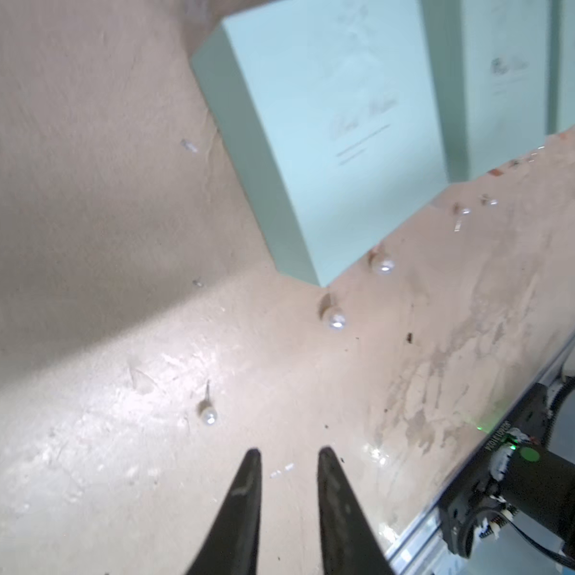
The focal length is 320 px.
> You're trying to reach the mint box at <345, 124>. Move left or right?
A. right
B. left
A
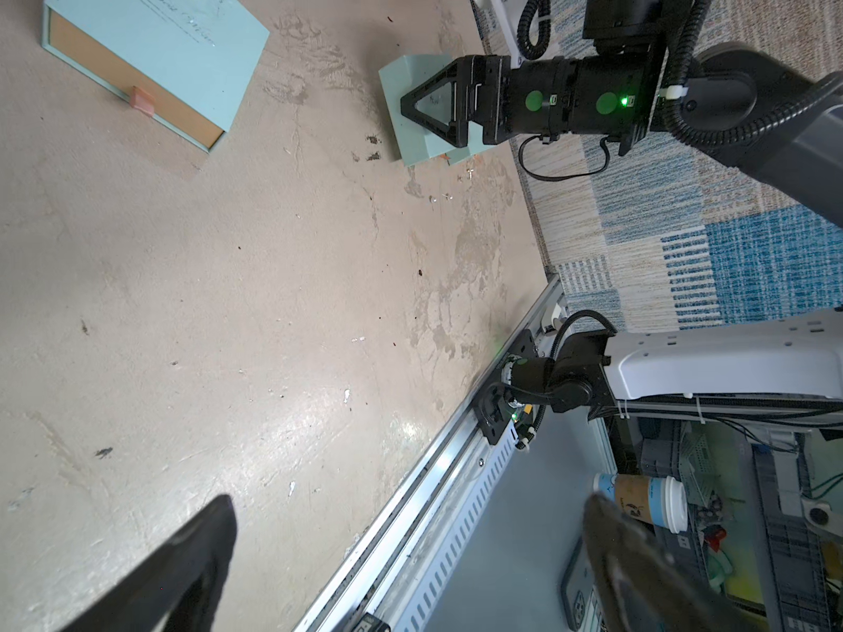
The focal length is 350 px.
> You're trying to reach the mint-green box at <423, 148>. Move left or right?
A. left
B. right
B
